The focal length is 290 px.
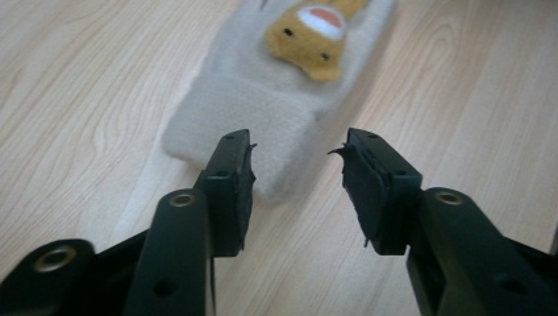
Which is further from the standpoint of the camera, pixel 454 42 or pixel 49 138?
pixel 454 42

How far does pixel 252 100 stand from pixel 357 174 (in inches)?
3.37

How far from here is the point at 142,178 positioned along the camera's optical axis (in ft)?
0.581

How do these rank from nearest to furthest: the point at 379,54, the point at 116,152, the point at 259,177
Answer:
the point at 259,177 → the point at 116,152 → the point at 379,54

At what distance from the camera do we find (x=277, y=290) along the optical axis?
0.165m

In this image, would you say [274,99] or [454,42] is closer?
[274,99]

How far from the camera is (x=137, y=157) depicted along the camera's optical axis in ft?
0.592

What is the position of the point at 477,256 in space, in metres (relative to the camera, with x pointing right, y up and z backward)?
(0.039, -0.019, -0.055)

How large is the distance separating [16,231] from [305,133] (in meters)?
0.178

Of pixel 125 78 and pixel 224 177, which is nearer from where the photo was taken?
pixel 224 177

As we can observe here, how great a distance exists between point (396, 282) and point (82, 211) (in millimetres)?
193

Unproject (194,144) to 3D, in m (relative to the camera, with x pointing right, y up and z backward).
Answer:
(-0.048, 0.008, -0.160)

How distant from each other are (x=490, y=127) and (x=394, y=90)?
0.071m

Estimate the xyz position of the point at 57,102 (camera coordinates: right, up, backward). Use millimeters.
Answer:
(-147, 37, -187)

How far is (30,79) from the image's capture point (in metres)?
0.191

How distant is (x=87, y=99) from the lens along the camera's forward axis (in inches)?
7.44

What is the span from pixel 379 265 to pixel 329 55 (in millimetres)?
124

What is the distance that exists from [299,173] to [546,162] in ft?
0.560

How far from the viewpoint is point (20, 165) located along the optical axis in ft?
0.577

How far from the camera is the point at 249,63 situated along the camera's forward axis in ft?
0.534

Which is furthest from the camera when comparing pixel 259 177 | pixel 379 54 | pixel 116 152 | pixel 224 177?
pixel 379 54

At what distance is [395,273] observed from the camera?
6.72 inches

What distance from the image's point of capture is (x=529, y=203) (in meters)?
0.186
